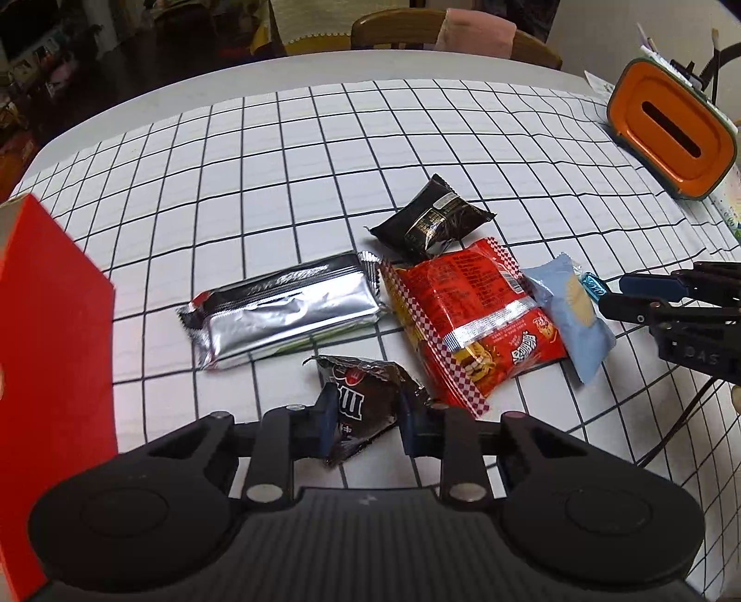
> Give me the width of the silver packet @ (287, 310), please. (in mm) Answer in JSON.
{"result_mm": 46}
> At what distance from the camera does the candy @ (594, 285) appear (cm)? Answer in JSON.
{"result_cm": 22.5}
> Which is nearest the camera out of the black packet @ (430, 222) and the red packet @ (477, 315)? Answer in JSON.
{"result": "red packet"}
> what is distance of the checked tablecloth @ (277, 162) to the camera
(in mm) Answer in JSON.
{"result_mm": 278}
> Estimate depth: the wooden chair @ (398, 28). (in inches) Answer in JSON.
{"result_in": 19.7}
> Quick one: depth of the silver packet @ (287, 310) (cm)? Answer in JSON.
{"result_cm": 19.3}
